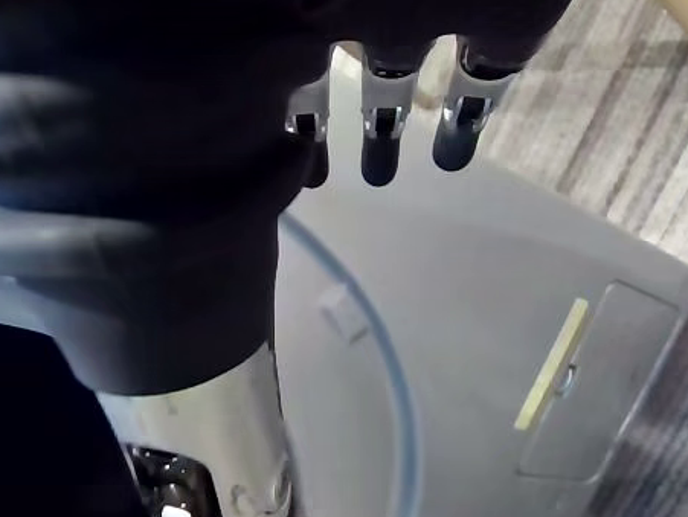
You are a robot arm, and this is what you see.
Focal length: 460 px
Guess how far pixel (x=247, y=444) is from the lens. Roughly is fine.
9 cm
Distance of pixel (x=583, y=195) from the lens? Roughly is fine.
49 cm
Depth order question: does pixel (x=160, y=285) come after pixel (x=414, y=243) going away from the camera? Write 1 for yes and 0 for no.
0
